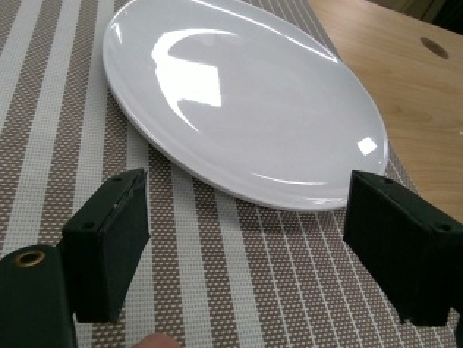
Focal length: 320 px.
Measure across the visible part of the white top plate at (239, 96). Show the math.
Real span ≈ 19.2 cm
Edge pixels: (107, 32), (383, 171)
Span in pixels = √((383 - 107)² + (171 - 32)²) = 309 px
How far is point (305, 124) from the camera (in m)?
0.232
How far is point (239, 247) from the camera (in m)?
0.155
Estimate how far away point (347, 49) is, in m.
0.340
